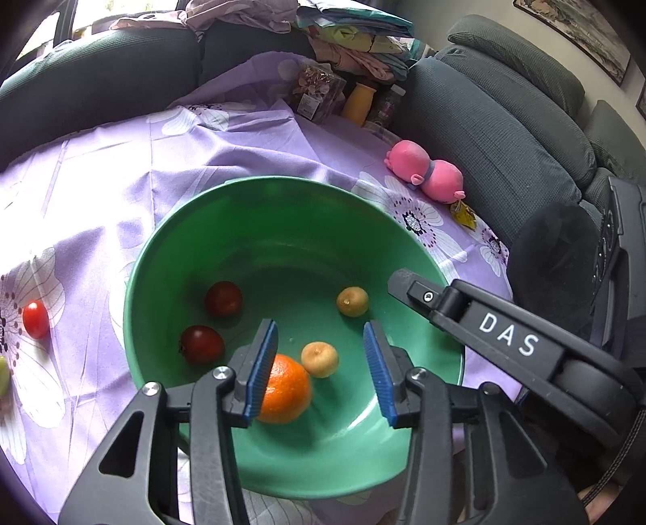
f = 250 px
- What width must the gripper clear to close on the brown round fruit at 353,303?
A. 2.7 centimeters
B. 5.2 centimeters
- A. 2.7 centimeters
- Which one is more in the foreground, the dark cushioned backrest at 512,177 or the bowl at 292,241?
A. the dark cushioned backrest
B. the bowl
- B. the bowl
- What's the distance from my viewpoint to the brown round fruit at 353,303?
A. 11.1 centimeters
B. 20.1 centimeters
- B. 20.1 centimeters
